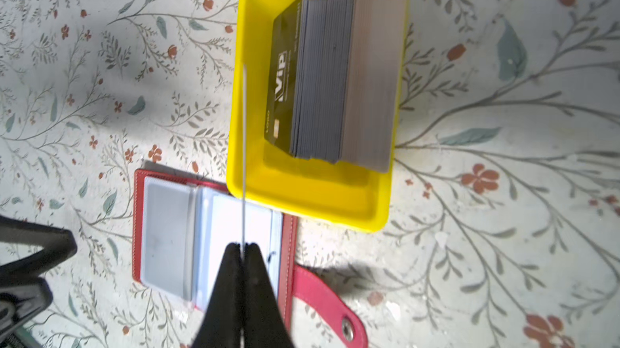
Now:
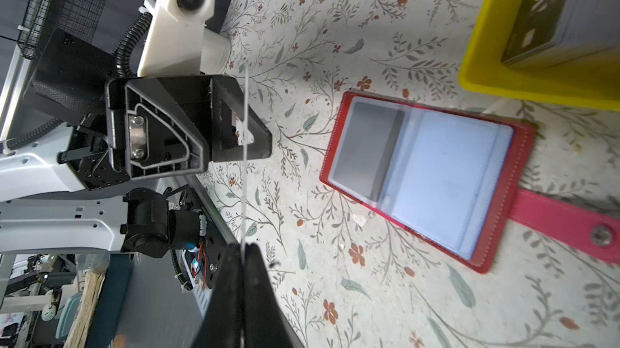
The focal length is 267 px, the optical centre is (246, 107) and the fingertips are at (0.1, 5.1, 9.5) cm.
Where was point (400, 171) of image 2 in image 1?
[204, 262]
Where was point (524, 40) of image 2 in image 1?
[274, 129]
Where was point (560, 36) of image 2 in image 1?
[294, 146]
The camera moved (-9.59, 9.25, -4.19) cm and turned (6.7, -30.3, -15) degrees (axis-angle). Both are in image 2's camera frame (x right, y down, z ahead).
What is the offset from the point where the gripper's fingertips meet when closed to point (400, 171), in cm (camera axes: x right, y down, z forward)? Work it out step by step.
Same point in image 1: (204, 262)
Lens distortion: small
Corrected for the turn = (204, 262) rotated by (-6.7, 30.3, 15) degrees = (302, 312)
Parallax in y = 312 − 171 = 141 px
Pixels from centre = 312 − 107 = 205 px
Depth = (focal length × move down − pixels from centre × move ahead) ÷ parallax = (267 × 9.25 − 205 × (-4.19)) ÷ 141 = (2469.75 − (-858.95)) ÷ 141 = 3328.7 ÷ 141 = 23.6 cm
Right of the camera ≈ 13.6 cm
Down from the camera ≈ 5.3 cm
Offset = (right, down, depth) − fingertips = (13.6, 5.3, 23.6) − (0.1, 5.1, 9.5) = (13.5, 0.2, 14.1) cm
If I closed now, would that point be between the fingertips? no
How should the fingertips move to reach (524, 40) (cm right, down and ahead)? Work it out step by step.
Same point in image 1: (274, 129)
Lens distortion: small
Corrected for the turn = (274, 129) rotated by (-6.7, 30.3, 15) degrees = (428, 200)
Parallax in y = 200 − 40 = 160 px
Pixels from centre = 200 − 107 = 93 px
Depth = (focal length × move down − pixels from centre × move ahead) ÷ parallax = (267 × 9.25 − 93 × (-4.19)) ÷ 160 = (2469.75 − (-389.67)) ÷ 160 = 2859.42 ÷ 160 = 17.9 cm
Right of the camera ≈ 18.8 cm
Down from the camera ≈ -4.2 cm
Offset = (right, down, depth) − fingertips = (18.8, -4.2, 17.9) − (0.1, 5.1, 9.5) = (18.7, -9.3, 8.4) cm
If I closed now, would that point be between the fingertips? no
